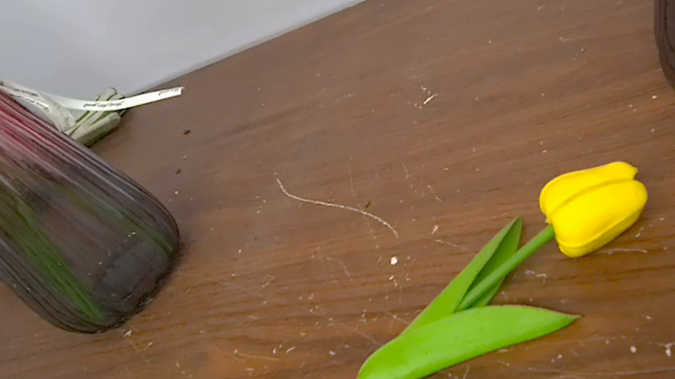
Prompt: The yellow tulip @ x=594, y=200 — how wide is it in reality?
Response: ~4.2 centimetres

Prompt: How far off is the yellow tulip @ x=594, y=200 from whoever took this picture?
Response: ~24.9 centimetres

